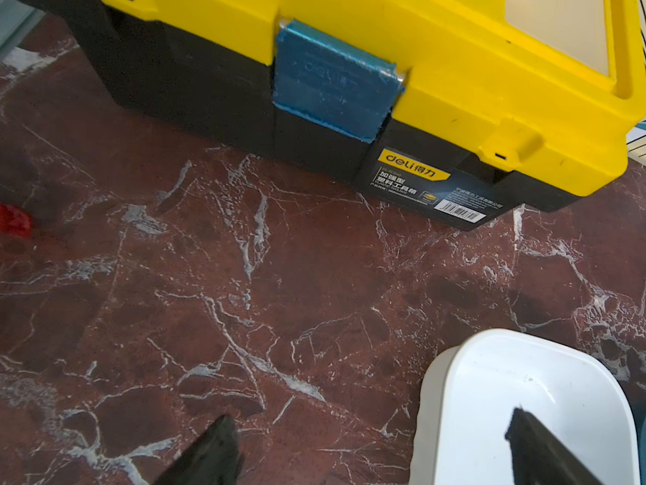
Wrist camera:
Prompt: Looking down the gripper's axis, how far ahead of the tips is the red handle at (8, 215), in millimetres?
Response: 124 millimetres in the pointing direction.

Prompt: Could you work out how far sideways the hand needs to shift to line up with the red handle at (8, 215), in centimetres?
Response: It comes to 21.7 centimetres left.

